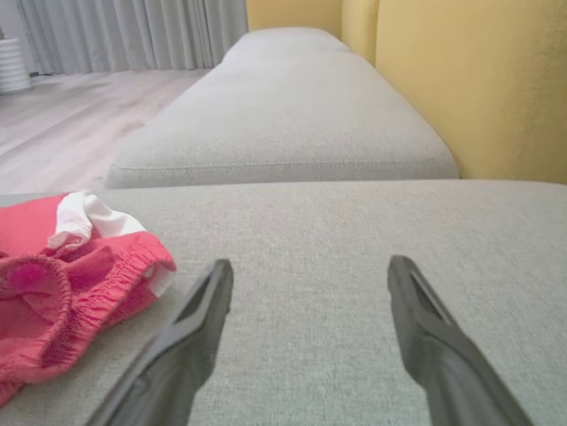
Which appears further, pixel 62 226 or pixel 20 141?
pixel 20 141

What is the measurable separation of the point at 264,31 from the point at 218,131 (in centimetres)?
188.2

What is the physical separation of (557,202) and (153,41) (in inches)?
148.68

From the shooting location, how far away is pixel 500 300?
8.88 inches

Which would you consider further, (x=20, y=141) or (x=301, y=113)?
(x=20, y=141)

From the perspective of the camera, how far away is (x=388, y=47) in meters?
1.239

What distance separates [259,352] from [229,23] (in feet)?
12.117

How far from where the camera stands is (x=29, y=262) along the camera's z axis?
0.202 m

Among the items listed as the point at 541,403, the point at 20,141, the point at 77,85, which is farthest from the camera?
the point at 77,85

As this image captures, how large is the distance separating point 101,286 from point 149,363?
159mm

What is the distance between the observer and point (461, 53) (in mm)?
654

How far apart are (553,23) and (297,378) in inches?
20.00

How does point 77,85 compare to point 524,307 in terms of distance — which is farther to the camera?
point 77,85

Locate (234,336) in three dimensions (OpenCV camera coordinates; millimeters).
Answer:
(-27, 67, 207)

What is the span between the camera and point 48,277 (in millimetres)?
204

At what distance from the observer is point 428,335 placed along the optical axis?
0.076 meters

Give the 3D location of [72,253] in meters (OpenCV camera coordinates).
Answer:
(-0.135, 0.026, 0.252)

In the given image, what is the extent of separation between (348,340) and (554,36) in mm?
469

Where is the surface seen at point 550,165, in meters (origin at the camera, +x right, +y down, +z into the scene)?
(0.360, -0.065, 0.502)

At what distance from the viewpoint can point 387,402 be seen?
0.169 meters

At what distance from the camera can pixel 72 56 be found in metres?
3.624

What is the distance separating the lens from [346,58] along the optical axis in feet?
4.052

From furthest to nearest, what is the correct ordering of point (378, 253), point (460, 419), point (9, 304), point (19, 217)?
1. point (19, 217)
2. point (378, 253)
3. point (9, 304)
4. point (460, 419)
